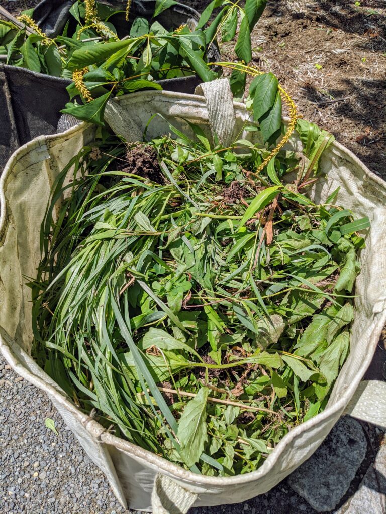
Q: Identify the one closer to the camera: the bag handle strap at [219, 109] or the green leaf at [193, 428].
A: The green leaf
Q: Estimate how far from the lens the clump of soil at [143, 163] is. Roughly is fine. Spell it out.
A: Eighty-one centimetres
Q: Looking at the picture, what's the actual width of the clump of soil at [143, 163]? Roughly is fine. Spell it out.
A: Five centimetres
Q: What's the 3D distance the green leaf at [193, 428] to the clump of soil at [143, 163]? Roughly is fine. Spell it out.
A: Forty centimetres
Q: Please, the length of the clump of soil at [143, 163]? Roughly is fine. Spell it out.
A: Seven centimetres
